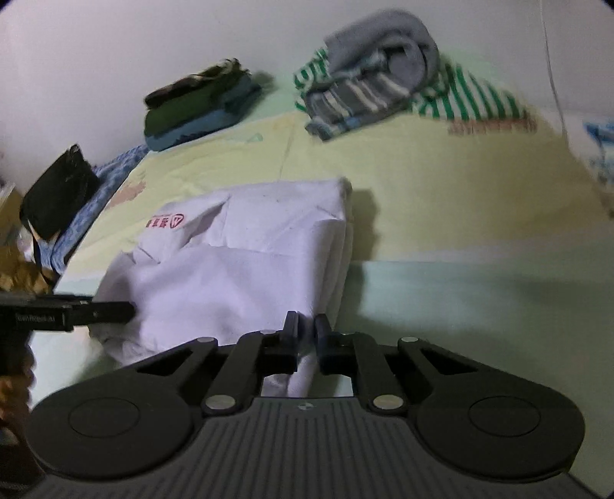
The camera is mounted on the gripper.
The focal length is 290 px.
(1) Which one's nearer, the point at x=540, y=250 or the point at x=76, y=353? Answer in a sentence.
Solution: Checking the point at x=540, y=250 against the point at x=76, y=353, the one with less depth is the point at x=540, y=250.
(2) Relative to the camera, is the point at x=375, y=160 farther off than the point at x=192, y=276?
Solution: Yes
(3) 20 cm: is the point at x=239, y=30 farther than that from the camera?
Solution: Yes
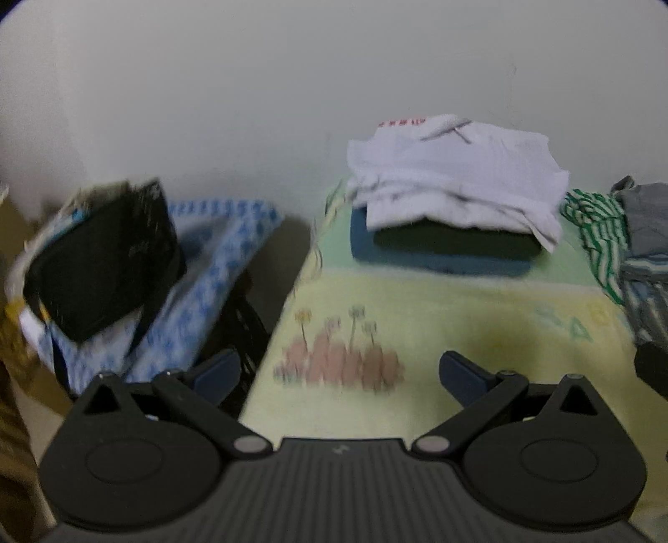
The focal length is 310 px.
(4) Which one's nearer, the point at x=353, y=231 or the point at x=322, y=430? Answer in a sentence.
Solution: Checking the point at x=353, y=231 against the point at x=322, y=430, the one with less depth is the point at x=322, y=430.
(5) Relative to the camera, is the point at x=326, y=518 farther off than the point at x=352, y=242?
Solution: No
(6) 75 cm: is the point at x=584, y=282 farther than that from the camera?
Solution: No
